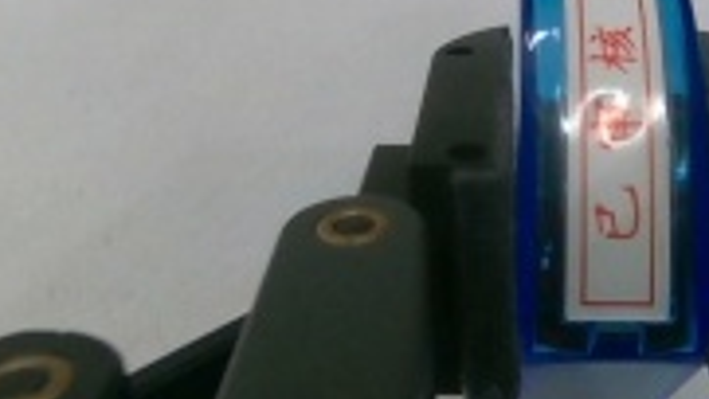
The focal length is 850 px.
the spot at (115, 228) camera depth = 17 cm
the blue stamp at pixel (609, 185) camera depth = 9 cm
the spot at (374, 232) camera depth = 8 cm
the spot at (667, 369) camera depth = 10 cm
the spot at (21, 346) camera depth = 7 cm
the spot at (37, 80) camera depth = 18 cm
